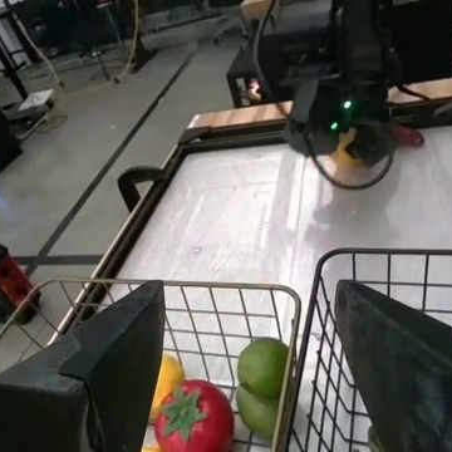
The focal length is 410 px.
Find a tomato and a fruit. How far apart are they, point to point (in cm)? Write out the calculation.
Tomato: at (196, 414), depth ≈ 33.1 cm
Fruit: at (263, 358), depth ≈ 34.4 cm
Offset across the image ≈ 7.0 cm
Depth offset = 34.4 - 33.1 = 1.3 cm
Distance = √(offset across the image² + depth offset²) = √(7.0² + 1.3²) = 7.1 cm
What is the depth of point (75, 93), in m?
4.562
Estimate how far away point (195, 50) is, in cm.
463.3
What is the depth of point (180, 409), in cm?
33.8
